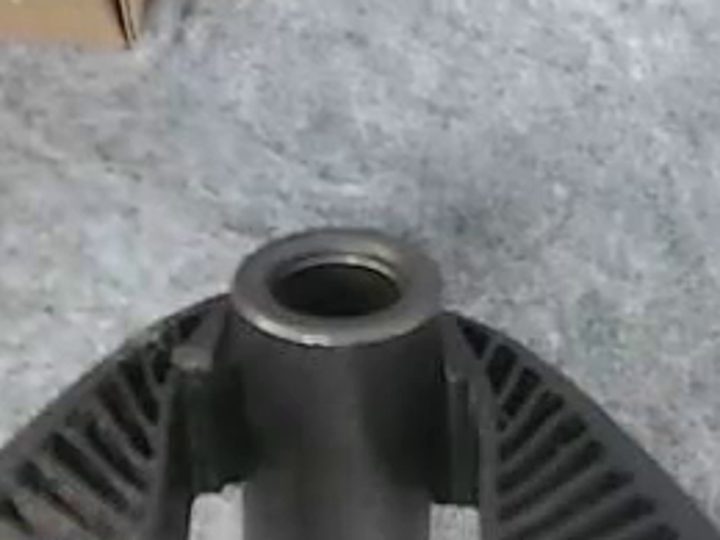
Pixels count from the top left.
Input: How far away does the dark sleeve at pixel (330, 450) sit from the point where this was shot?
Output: 0.12 metres
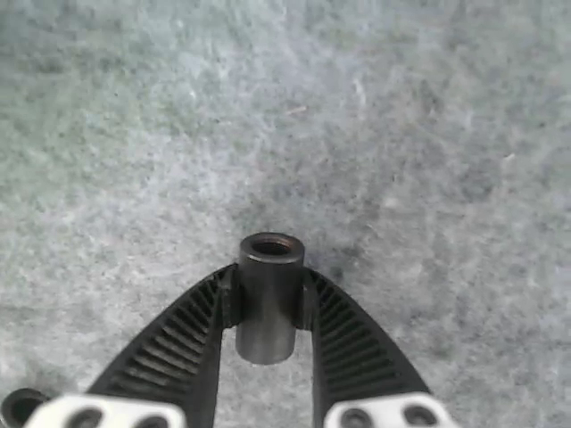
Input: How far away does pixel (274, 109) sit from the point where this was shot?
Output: 0.12 metres
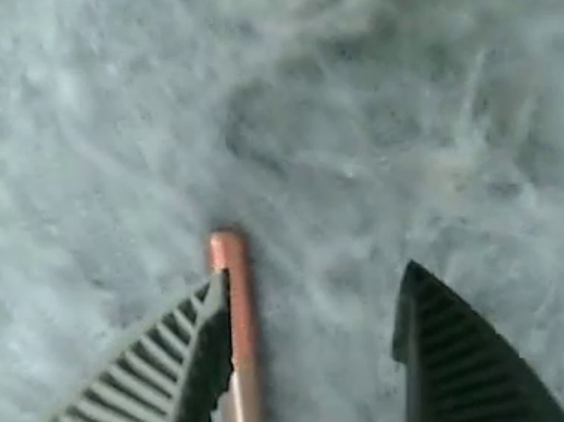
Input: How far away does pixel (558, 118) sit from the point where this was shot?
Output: 0.14 metres
